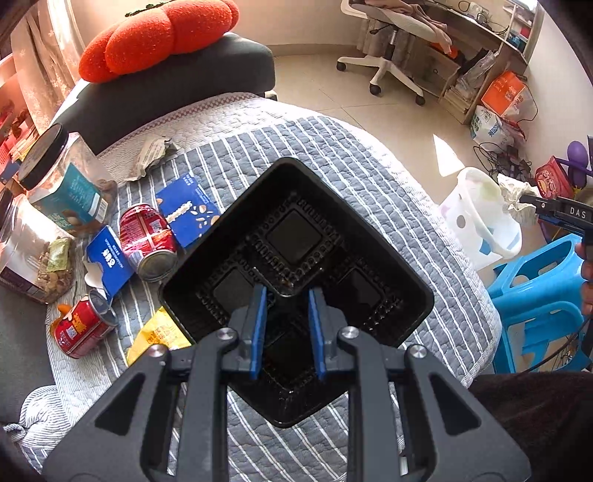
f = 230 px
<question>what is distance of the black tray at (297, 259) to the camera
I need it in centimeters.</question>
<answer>12.4 centimeters</answer>
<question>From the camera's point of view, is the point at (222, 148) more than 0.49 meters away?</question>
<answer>No</answer>
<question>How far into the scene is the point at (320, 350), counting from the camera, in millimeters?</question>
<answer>73 millimeters</answer>
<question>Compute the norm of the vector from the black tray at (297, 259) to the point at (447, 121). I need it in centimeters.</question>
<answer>145.5 centimeters</answer>
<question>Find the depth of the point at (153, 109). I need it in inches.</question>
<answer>13.7 inches</answer>
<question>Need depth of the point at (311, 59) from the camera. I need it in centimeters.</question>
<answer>118.1 centimeters</answer>
